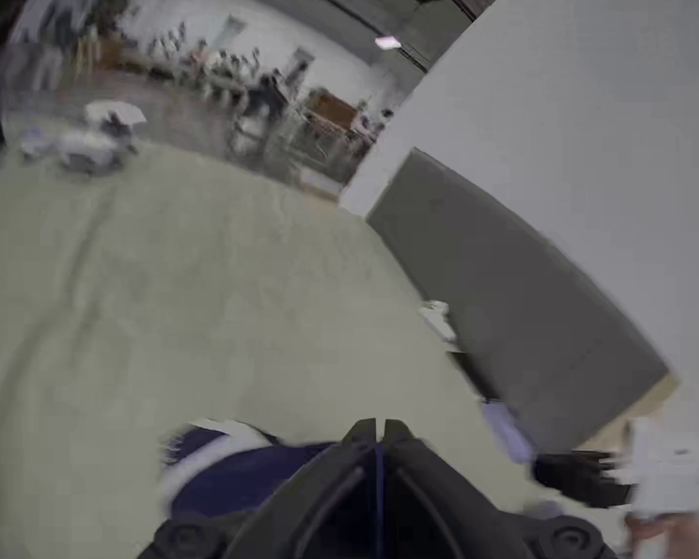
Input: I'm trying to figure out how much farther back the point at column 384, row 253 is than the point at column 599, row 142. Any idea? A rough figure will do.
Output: 52 centimetres
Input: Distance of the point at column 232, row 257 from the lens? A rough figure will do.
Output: 53 centimetres
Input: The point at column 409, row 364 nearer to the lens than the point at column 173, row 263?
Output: No
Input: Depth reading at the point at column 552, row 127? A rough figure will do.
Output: 64 centimetres
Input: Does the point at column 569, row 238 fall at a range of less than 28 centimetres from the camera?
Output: No
